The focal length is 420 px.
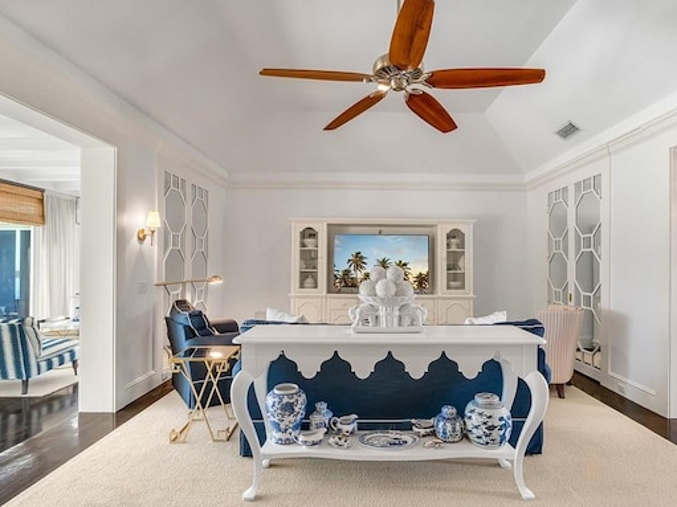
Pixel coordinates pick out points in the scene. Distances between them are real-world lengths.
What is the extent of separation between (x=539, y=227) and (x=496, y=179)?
96 cm

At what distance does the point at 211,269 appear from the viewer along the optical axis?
5.96 metres

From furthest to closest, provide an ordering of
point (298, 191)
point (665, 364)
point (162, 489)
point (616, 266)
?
1. point (298, 191)
2. point (616, 266)
3. point (665, 364)
4. point (162, 489)

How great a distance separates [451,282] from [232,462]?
4.01 metres

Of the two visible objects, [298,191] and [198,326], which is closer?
[198,326]

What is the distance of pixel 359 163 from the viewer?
20.0ft

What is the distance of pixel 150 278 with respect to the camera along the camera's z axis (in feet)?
14.0

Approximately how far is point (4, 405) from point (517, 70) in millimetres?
4848

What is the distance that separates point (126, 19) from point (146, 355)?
2.89 metres

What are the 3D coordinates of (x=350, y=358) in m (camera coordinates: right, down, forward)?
(0.07, 0.57, 2.27)

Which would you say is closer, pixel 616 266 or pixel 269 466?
pixel 269 466

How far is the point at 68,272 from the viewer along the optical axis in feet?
24.4

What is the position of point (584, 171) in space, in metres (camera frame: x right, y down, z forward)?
(2.80, -0.93, 4.56)

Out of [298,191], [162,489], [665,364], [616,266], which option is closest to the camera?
[162,489]

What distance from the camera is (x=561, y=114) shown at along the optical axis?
14.0ft

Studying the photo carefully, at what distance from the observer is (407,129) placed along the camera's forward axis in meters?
5.56

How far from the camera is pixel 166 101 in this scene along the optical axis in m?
3.94

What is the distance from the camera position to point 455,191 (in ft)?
20.4

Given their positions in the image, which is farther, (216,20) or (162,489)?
(216,20)

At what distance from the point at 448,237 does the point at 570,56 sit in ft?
9.32

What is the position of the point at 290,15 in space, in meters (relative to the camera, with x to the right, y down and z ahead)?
(-0.36, -1.87, 3.34)

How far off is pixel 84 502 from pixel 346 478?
138 centimetres

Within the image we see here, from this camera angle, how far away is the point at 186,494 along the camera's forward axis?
231 cm
